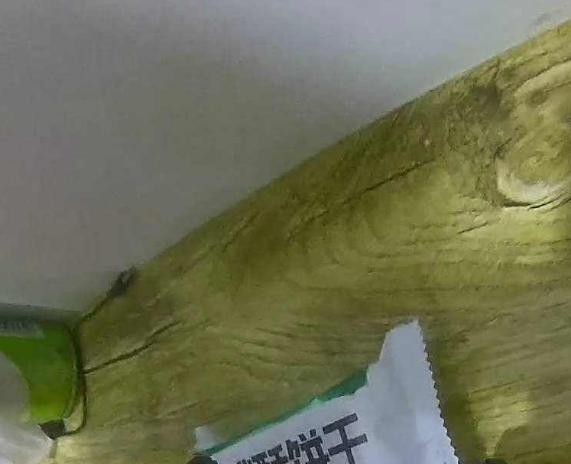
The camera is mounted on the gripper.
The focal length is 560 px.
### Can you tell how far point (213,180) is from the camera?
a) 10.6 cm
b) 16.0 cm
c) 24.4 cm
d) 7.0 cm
c)

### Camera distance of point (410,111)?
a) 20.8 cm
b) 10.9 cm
a)

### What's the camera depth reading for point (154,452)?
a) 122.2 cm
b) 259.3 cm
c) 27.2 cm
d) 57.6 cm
c)

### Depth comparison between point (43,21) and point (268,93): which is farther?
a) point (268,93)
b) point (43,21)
a)

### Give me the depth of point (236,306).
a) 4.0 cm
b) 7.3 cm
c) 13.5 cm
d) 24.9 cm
d)

